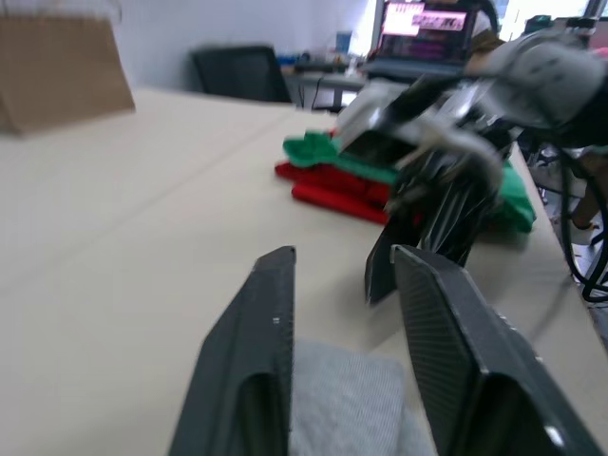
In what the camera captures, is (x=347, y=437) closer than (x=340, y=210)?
Yes

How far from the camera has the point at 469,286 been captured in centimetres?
7.2

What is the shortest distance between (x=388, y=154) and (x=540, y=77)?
0.10 metres

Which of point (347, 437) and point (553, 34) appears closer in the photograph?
point (347, 437)

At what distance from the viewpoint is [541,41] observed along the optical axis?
0.22 metres

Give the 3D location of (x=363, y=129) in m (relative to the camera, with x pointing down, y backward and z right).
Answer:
(-0.055, -0.209, 0.034)

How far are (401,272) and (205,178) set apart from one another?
1.116ft

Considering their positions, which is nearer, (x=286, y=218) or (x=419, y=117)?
(x=419, y=117)

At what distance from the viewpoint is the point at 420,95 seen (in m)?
0.20

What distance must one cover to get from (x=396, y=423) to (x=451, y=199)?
0.12m

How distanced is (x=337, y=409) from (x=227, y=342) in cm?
12.3

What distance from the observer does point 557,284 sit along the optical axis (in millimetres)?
289

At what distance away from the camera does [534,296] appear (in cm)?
27.4

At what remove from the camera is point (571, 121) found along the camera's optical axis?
0.23 metres

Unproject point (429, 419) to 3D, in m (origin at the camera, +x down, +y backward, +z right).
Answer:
(0.037, -0.072, 0.025)

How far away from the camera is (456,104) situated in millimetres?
217

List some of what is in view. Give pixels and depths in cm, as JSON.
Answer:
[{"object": "sock", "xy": [346, 399], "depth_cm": 17.2}]

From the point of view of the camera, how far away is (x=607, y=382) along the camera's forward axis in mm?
213
